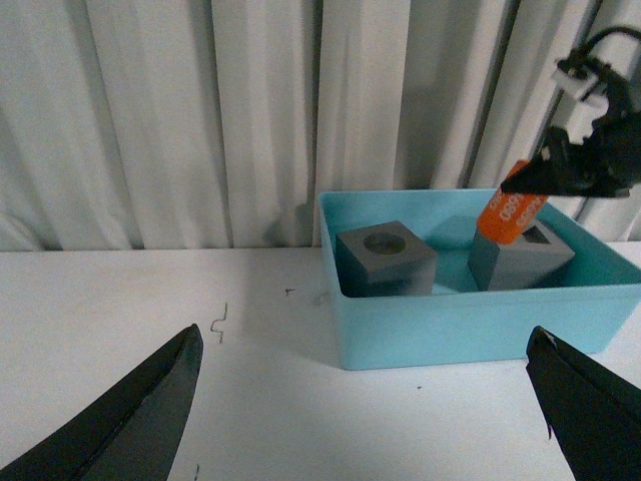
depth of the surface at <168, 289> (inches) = 21
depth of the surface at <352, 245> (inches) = 19
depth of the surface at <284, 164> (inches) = 22
